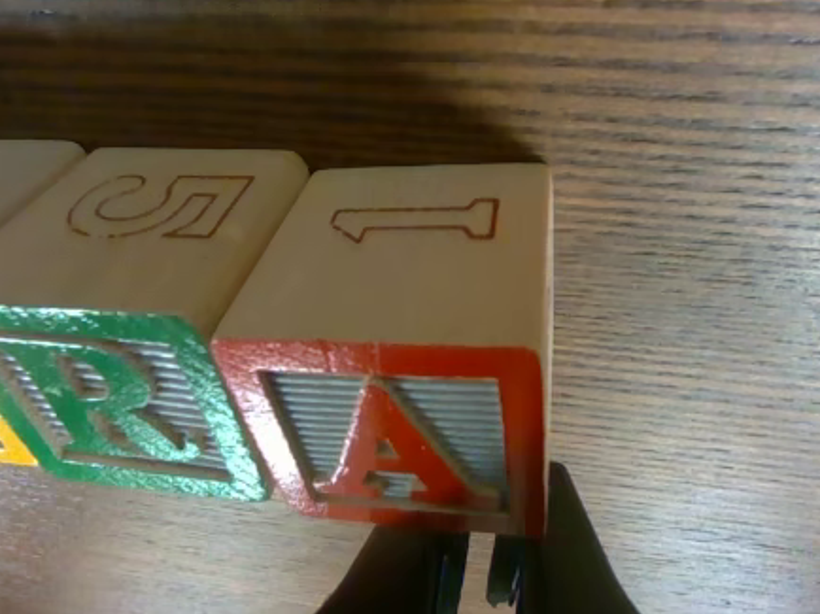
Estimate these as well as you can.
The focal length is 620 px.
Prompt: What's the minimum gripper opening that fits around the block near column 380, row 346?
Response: 30 millimeters

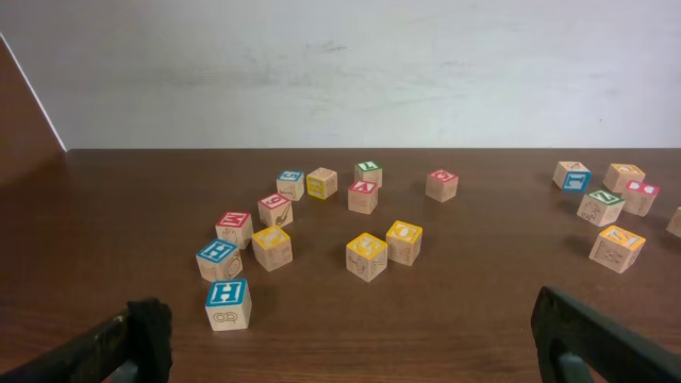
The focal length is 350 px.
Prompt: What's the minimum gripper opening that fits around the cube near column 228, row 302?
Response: 36 millimeters

